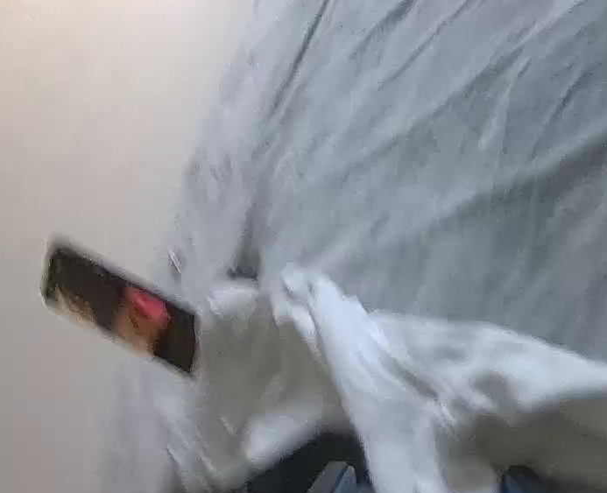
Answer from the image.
Need the farther of the spot at x=256, y=367 and the spot at x=114, y=295 from the camera. Tell me briefly.
The spot at x=114, y=295, by depth.
The spot at x=572, y=428 or the spot at x=77, y=10, farther from camera? Tell me briefly.
The farther one is the spot at x=77, y=10.
Where along the depth axis is the spot at x=511, y=150, counting from the camera? Round it. Tell me briefly.
It's 0.22 m away.
Between the spot at x=114, y=295 and the spot at x=572, y=428, what's the distance? Round it. Tell me briefly.
The distance is about 0.41 m.
